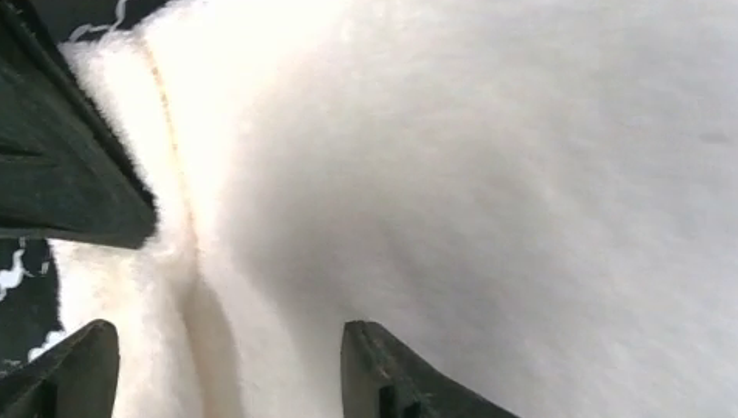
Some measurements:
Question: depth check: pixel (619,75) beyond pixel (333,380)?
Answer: No

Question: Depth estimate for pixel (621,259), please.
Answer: 0.147 m

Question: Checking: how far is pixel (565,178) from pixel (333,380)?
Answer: 0.078 m

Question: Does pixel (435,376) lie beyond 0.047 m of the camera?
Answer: Yes

